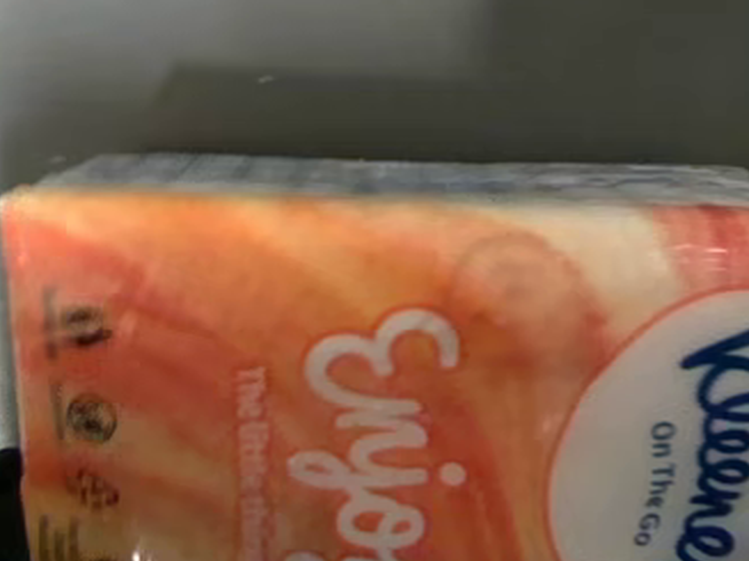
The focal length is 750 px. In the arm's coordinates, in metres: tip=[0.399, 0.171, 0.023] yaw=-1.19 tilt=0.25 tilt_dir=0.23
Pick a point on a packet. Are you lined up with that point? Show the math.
Packet: at (422, 390)
Going straight down, the gripper lands at: (356, 492)
Gap right in the picture ≈ 0.005 m
Gap up in the picture ≈ 0.026 m
Picture right, in the arm's axes = (cos(yaw), sin(yaw)) = (cos(-1.19), sin(-1.19)) = (0.372, -0.928)
Picture up, in the arm's axes = (-sin(yaw), cos(yaw)) = (0.928, 0.372)
Move = gap right · picture right + gap up · picture up = 0.005 · (0.372, -0.928) + 0.026 · (0.928, 0.372) = (0.026, 0.005) m
Target = tip + move = (0.399, 0.171) + (0.026, 0.005) = (0.425, 0.176) m
Distance to move = √(0.026² + 0.005²) = 0.026 m
Lined up (within 0.02 m)? 0.026 ≥ 0.02, so no
